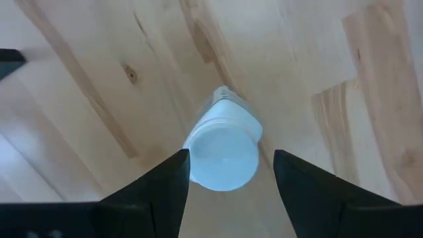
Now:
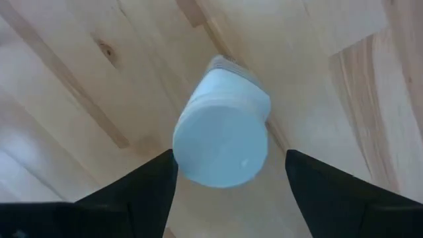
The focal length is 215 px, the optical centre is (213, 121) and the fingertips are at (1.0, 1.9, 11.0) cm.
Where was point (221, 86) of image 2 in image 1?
[225, 113]
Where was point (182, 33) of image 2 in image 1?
[195, 66]
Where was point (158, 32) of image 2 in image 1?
[176, 63]
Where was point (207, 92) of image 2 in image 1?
[214, 117]
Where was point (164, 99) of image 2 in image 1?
[174, 117]
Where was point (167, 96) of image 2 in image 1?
[176, 115]
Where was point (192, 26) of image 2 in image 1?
[204, 62]
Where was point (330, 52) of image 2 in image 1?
[312, 91]
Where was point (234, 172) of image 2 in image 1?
[230, 180]
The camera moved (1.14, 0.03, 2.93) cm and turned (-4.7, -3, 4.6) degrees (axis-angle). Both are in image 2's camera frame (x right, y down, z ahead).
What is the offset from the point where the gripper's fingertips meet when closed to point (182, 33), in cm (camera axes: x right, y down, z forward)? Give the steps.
Same point in image 1: (195, 66)
Lens distortion: small
Without the rotation = (195, 66) rotated by (4.7, 3, -4.6) degrees = (201, 48)
Disparity in x = 201 - 182 = 19 px
Pixels from centre = 201 - 213 = -12 px
Depth = (focal length * move right - pixels from centre * move ahead) / disparity = (215 * 1.14 - (-12) * 2.93) / 19 = (245.1 - (-35.16)) / 19 = 280.26 / 19 = 14.8 cm
Right of the camera = (x - centre x) * depth / focal length = (182 - 213) * 14.8 / 215 = -2.1 cm
Down from the camera = (y - centre y) * depth / focal length = (33 - 121) * 14.8 / 215 = -6.1 cm
From the fingertips = (right, down, depth) - fingertips = (-2.1, -6.1, 14.8) - (1.0, 1.9, 11.0) = (-3.1, -8.0, 3.8) cm
Is that point where the fingertips would close? no
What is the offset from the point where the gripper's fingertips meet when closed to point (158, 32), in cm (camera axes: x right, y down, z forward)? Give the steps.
Same point in image 1: (176, 63)
Lens distortion: small
Without the rotation = (176, 63) rotated by (4.7, 3, -4.6) degrees = (181, 47)
Disparity in x = 181 - 158 = 23 px
Pixels from centre = 181 - 213 = -32 px
Depth = (focal length * move right - pixels from centre * move ahead) / disparity = (215 * 1.14 - (-32) * 2.93) / 23 = (245.1 - (-93.76)) / 23 = 338.86 / 23 = 14.7 cm
Right of the camera = (x - centre x) * depth / focal length = (158 - 213) * 14.7 / 215 = -3.8 cm
Down from the camera = (y - centre y) * depth / focal length = (32 - 121) * 14.7 / 215 = -6.1 cm
From the fingertips = (right, down, depth) - fingertips = (-3.8, -6.1, 14.7) - (1.0, 1.9, 11.0) = (-4.8, -8.0, 3.7) cm
Is that point where the fingertips would close? no
